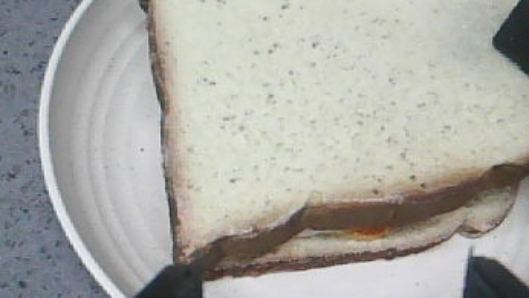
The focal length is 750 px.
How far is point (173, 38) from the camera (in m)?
0.25
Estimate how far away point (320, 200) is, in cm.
22.9
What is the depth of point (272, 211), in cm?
22.6
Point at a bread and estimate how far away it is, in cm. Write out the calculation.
Position in the image: (338, 92)
Endpoints: (163, 123), (522, 72)
Apparent size = √((522 - 163)² + (123 - 72)²) = 363 px
Physical size ≈ 11.9 cm
Distance = focal length × physical size / apparent size = 750 × 11.9 / 363 = 24.6 cm
